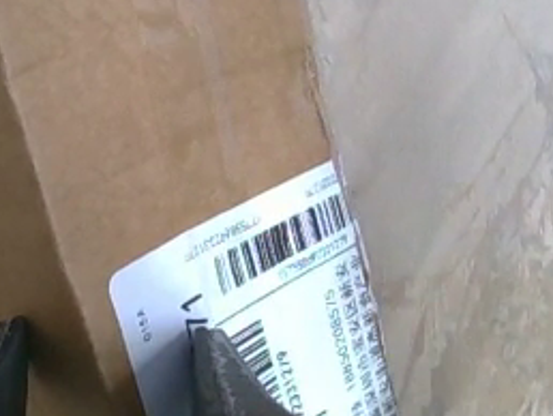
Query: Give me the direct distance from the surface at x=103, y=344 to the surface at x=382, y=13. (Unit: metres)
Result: 0.205 m.
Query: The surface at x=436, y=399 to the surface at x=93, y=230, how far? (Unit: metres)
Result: 0.232 m.
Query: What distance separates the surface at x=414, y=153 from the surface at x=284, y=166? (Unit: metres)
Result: 0.164 m.
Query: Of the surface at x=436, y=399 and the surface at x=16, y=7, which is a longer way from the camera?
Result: The surface at x=436, y=399.
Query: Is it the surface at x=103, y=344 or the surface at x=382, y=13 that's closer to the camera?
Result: The surface at x=103, y=344.
